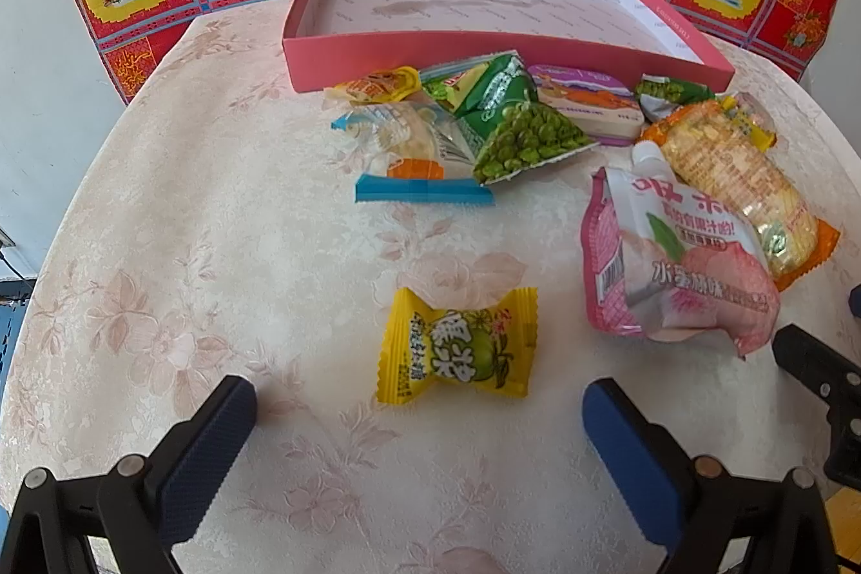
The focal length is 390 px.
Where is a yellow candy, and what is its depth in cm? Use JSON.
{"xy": [461, 344], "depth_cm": 10.4}
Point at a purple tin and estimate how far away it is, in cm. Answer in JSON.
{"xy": [590, 102], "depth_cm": 16.2}
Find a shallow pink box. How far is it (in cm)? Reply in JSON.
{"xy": [434, 52], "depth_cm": 17.5}
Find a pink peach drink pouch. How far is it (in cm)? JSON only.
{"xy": [685, 266], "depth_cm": 9.8}
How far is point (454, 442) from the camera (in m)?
0.107
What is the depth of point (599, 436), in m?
0.096
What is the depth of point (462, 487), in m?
0.101
